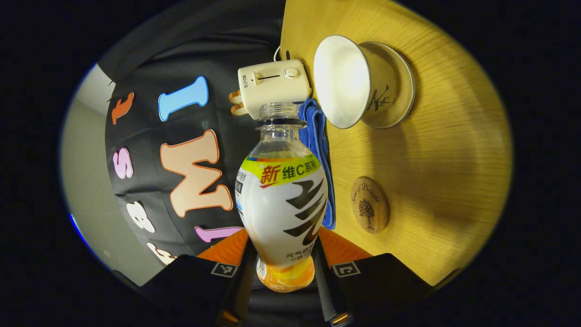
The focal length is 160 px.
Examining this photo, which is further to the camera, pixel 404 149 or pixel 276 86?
pixel 276 86

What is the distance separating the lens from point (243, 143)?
2.087 ft

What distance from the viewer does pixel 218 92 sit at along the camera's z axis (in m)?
0.569

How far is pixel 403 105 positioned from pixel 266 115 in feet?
0.429

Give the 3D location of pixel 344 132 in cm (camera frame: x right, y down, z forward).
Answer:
(9.9, -6.3, 26.1)

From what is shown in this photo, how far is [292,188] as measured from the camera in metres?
0.080

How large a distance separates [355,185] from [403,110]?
0.549 ft

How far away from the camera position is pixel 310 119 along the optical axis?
336 mm

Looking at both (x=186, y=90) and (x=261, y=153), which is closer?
(x=261, y=153)

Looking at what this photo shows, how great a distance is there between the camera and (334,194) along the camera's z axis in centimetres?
37.4

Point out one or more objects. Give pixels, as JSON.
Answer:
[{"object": "water bottle", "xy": [283, 212]}, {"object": "teacup", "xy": [347, 81]}]

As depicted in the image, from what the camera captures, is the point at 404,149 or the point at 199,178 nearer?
the point at 404,149

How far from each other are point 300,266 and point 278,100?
0.387m

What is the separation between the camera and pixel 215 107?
0.588m

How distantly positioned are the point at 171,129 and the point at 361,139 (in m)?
0.787

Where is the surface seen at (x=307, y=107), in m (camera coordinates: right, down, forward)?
(0.043, -0.155, 0.351)

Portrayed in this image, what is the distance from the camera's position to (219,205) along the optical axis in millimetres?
639

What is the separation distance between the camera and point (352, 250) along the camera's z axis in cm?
8.6
